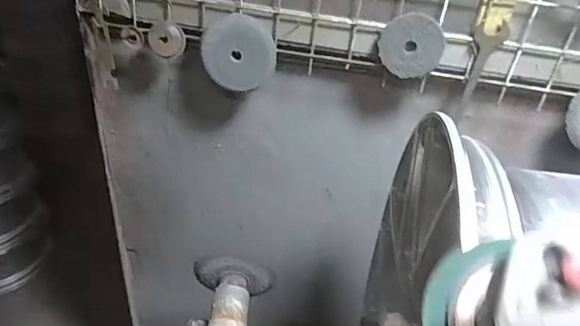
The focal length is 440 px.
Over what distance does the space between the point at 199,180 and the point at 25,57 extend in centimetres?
159.5

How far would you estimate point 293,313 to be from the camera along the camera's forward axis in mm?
838

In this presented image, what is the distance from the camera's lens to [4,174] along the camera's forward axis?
1457mm

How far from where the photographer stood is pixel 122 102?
0.742 meters

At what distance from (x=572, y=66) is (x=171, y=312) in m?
0.867

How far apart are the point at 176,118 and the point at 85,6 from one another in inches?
8.42

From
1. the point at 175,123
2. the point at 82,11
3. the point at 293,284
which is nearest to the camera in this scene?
the point at 82,11

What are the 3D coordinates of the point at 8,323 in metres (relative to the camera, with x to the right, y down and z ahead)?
(-0.874, 0.500, 1.370)

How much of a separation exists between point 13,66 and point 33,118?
233mm

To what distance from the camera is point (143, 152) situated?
78.3cm

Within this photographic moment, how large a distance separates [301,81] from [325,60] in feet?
0.258

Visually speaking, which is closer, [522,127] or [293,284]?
[522,127]

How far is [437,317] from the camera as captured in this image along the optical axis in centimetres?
23.1

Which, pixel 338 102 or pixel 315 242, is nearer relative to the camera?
pixel 338 102

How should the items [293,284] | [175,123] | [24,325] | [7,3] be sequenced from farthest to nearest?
[7,3] → [24,325] → [293,284] → [175,123]

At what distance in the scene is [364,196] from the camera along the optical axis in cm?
77.3

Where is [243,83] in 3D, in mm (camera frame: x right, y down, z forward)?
(-67, -115, 641)

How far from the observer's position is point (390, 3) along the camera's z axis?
577mm

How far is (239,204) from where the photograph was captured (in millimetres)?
816

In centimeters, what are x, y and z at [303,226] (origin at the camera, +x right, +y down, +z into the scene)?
(2.4, 11.8, 82.0)

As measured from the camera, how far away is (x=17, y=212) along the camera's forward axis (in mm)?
1505

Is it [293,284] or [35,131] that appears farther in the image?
[35,131]

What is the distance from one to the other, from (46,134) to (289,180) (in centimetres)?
168.8
